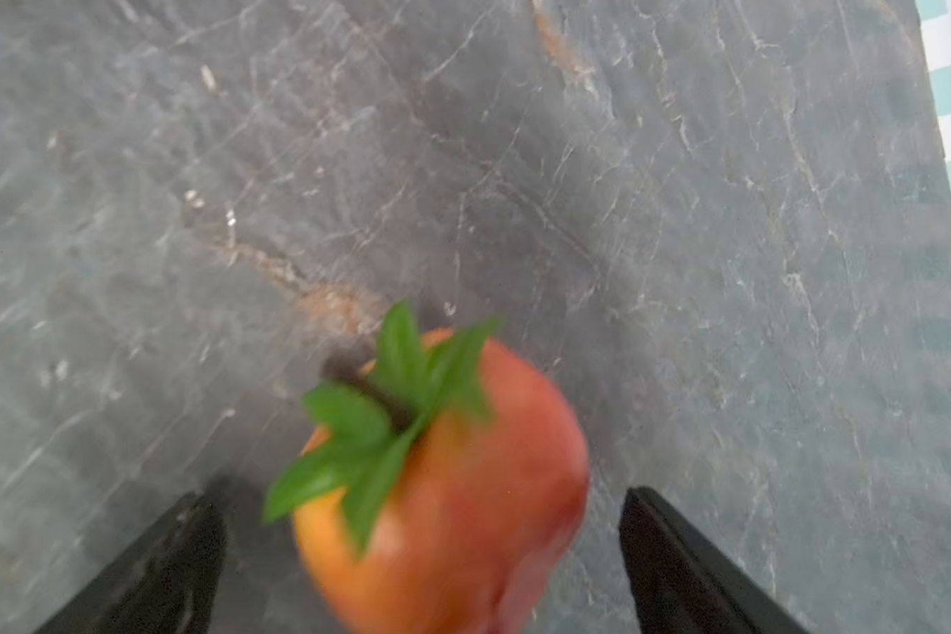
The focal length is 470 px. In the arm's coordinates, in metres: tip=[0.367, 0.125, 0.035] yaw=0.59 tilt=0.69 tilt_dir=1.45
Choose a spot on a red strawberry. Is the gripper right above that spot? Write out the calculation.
Red strawberry: at (442, 509)
Going straight down, the gripper lands at: (414, 522)
Offset right in the picture ≈ -0.006 m (measured parallel to the ground, though from here the point appears right of the landing spot)
Offset up in the picture ≈ 0.012 m
Picture right, in the arm's axes = (cos(yaw), sin(yaw)) = (cos(0.59), sin(0.59)) = (0.831, 0.556)
Picture up, in the arm's axes = (-sin(yaw), cos(yaw)) = (-0.556, 0.831)
Move = offset right × picture right + offset up × picture up = -0.006 × (0.831, 0.556) + 0.012 × (-0.556, 0.831) = (-0.012, 0.007) m
New position = tip + move = (0.367, 0.125) + (-0.012, 0.007) = (0.355, 0.132) m
Length of the move = √((-0.012)² + 0.007²) = 0.014 m
Lined up (within 0.02 m)? 0.014 < 0.02, so yes
